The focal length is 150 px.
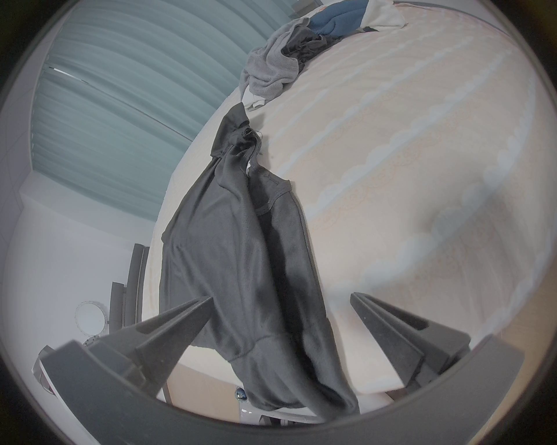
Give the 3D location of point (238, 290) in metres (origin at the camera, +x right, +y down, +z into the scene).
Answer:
(-0.047, 0.079, 0.164)

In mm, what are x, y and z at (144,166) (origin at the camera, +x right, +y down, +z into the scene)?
(-1600, -676, 1363)

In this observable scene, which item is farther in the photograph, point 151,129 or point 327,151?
point 151,129

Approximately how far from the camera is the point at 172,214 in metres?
0.56

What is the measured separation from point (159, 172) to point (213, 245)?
1964 mm

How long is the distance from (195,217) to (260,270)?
0.27 meters

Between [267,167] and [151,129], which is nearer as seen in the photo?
[267,167]

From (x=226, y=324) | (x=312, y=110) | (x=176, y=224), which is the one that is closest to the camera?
(x=226, y=324)

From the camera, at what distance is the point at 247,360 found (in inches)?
4.60

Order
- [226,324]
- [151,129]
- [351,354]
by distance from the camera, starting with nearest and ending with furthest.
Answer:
[351,354] < [226,324] < [151,129]

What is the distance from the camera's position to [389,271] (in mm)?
83

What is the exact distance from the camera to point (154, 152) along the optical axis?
4.237ft

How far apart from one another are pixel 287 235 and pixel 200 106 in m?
1.65

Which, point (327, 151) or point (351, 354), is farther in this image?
point (327, 151)

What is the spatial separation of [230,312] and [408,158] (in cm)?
23.5

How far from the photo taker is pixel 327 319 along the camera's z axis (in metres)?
0.10

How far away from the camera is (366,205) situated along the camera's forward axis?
107 mm

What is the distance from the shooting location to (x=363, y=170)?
0.12m

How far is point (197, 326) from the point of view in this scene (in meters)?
0.07

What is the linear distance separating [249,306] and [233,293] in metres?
0.06

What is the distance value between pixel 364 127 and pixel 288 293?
0.18 m

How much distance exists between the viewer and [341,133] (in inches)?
5.59

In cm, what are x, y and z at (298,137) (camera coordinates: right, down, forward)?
(2.7, -11.6, 18.6)
